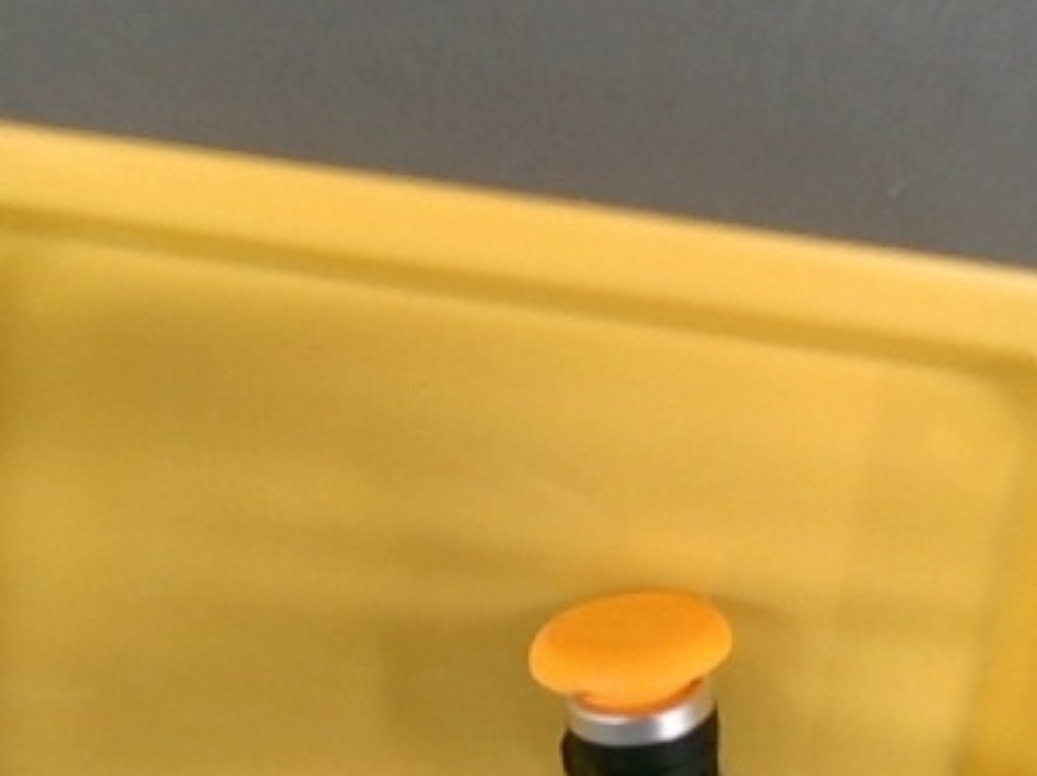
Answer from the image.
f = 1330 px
**so where's the yellow button relative to the camera? x, y, z please, in meters, axes x right, y down, z forward.**
[0.012, 0.047, 0.247]

